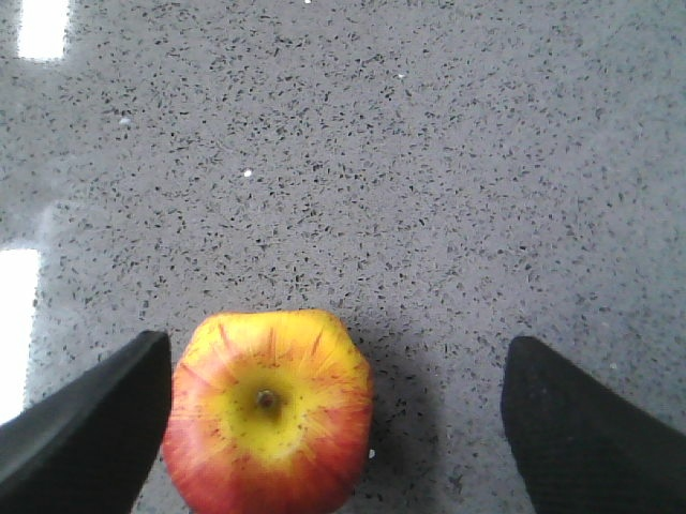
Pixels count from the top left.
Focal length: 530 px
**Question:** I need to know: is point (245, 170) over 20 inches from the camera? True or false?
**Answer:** false

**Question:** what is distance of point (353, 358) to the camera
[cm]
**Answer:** 15.8 centimetres

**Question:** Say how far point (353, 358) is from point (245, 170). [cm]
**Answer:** 11.8 centimetres

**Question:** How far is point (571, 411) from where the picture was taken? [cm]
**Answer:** 8.4 centimetres

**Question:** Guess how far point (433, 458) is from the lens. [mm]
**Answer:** 210 millimetres

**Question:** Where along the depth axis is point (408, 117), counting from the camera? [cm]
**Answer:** 25.8 centimetres

